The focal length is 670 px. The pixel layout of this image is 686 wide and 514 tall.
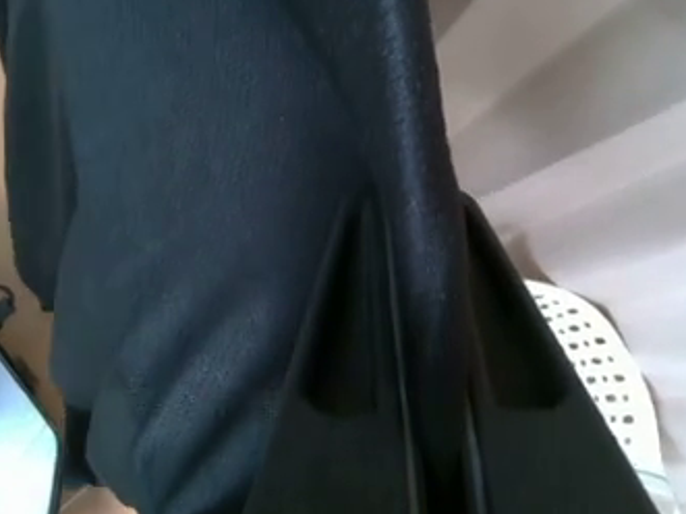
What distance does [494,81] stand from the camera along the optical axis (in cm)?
91.8

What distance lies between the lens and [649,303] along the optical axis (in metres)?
0.942

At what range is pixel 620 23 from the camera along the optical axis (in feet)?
2.353

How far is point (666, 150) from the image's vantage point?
72.9cm

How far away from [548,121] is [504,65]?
9.7cm

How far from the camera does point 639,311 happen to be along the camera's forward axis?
973mm

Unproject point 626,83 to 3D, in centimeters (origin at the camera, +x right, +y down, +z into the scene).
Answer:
(30.9, -18.9, 71.2)

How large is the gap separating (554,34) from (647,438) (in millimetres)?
667

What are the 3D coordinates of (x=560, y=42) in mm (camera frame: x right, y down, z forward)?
(268, -265, 807)

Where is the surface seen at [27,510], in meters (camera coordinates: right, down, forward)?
(-0.394, 0.317, 0.850)

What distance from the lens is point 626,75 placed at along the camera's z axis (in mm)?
711

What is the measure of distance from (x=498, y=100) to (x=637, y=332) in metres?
0.415

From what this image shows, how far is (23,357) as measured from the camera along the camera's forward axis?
1.101 meters

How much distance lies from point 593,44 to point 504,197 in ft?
0.920

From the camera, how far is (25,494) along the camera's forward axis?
2.796 feet

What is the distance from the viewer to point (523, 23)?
2.562 ft
